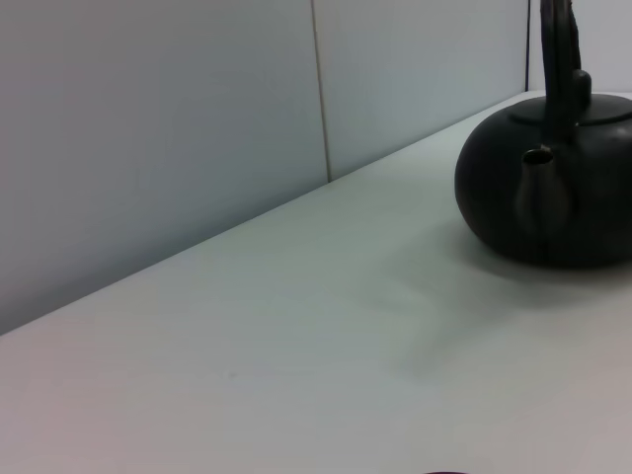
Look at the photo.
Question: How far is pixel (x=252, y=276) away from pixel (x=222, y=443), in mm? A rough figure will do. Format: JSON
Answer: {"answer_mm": 157}

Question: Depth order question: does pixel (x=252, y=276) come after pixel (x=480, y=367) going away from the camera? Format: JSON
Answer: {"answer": true}

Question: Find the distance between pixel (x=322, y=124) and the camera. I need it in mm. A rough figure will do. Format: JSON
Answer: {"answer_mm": 556}

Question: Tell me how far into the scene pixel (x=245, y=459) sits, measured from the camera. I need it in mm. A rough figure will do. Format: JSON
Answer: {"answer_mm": 250}

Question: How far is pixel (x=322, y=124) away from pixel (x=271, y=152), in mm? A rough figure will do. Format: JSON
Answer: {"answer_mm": 66}

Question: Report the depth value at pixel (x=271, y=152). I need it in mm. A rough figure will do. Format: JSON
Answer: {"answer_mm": 519}

